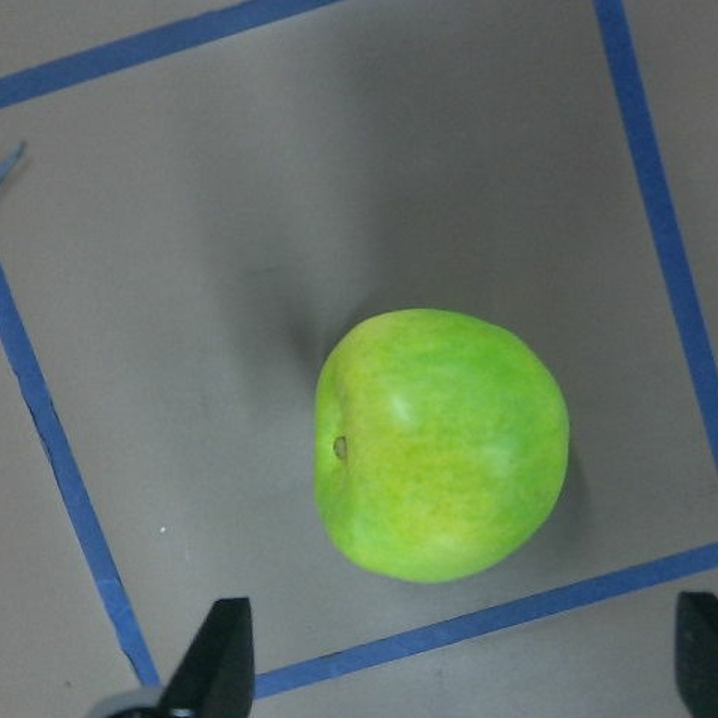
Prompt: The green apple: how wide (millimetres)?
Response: 75

